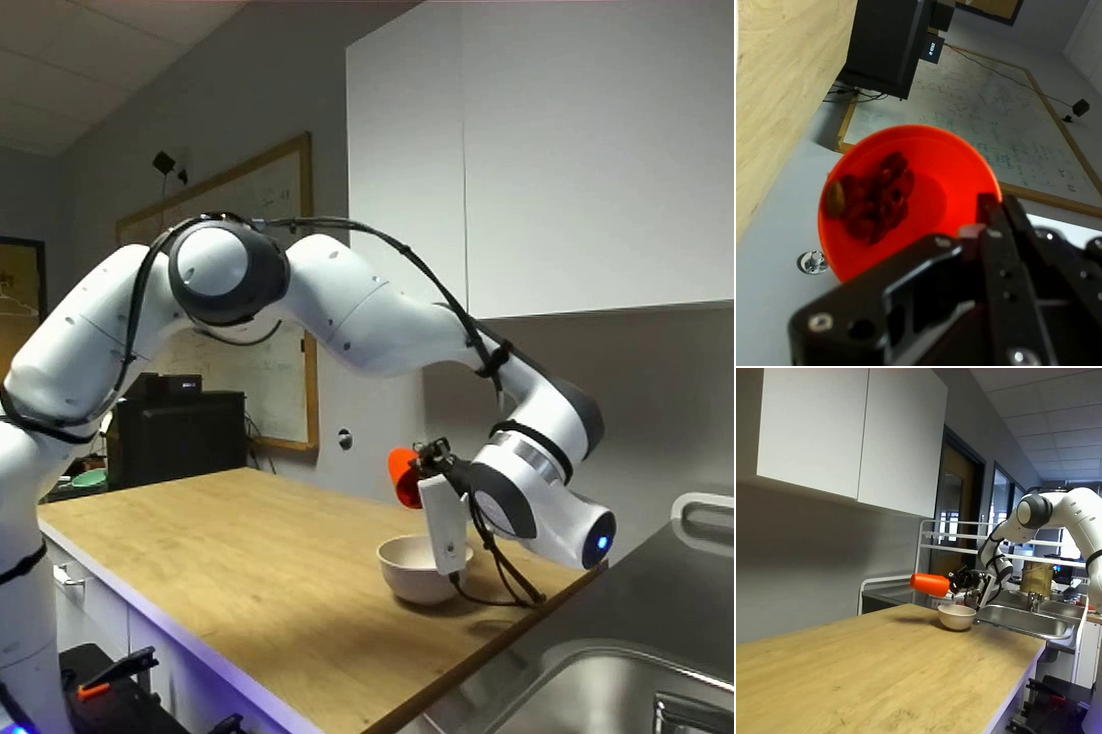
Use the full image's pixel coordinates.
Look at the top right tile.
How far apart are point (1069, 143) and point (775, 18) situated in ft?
5.20

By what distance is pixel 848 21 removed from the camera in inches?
37.32

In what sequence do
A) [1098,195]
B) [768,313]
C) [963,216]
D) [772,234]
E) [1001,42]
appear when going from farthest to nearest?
[1001,42] → [1098,195] → [772,234] → [768,313] → [963,216]

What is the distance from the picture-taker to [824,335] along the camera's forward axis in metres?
0.08

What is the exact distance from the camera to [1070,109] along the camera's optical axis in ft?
6.80

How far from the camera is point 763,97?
424 millimetres

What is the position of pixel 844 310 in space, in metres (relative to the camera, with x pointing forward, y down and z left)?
(0.090, 0.031, 0.018)

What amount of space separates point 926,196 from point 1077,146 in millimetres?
1673

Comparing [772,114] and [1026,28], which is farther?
[1026,28]

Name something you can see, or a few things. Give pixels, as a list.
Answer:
- cup [950,163]

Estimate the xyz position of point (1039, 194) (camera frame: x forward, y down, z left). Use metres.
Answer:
(1.334, 0.041, -0.433)

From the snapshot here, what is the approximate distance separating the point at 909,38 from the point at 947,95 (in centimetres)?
59.8

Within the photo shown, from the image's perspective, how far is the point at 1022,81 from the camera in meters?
2.24

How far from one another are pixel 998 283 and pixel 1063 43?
3258 mm

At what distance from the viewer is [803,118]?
0.68m

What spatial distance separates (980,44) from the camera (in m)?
2.64

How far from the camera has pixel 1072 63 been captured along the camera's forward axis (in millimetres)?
2798

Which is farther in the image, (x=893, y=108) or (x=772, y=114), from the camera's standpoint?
(x=893, y=108)
